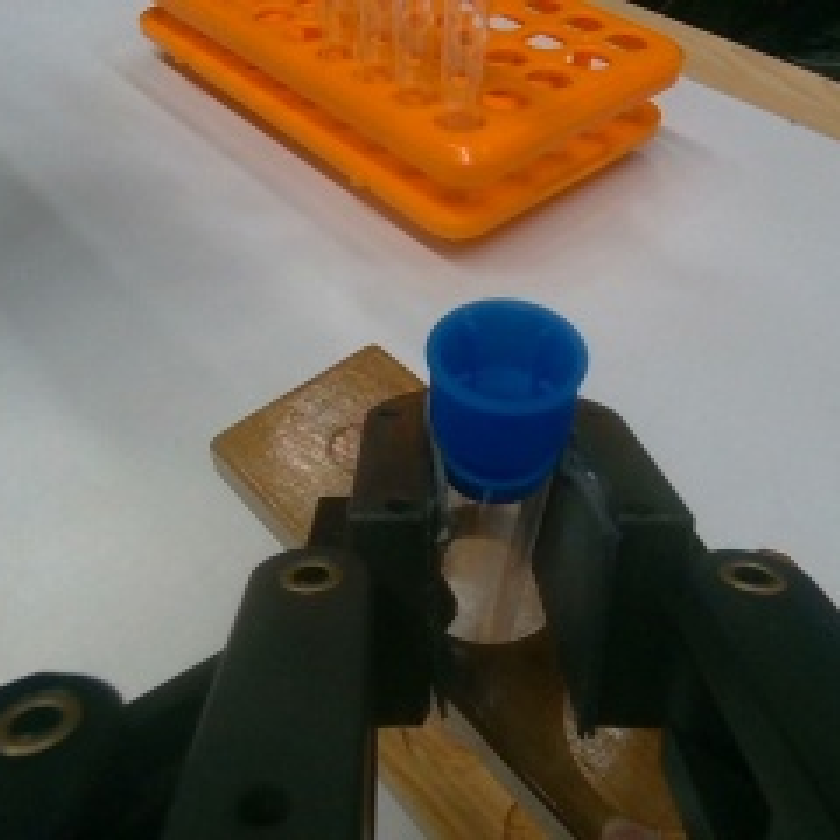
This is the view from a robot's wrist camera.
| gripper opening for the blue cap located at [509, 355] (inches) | 0.6 |
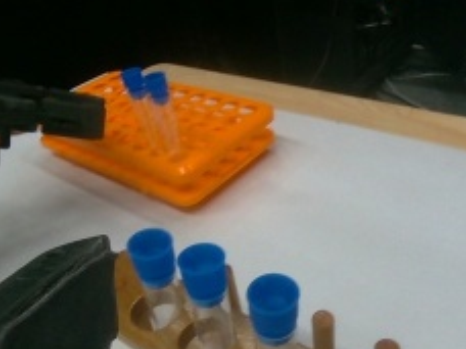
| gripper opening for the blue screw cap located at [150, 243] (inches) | 0.6 |
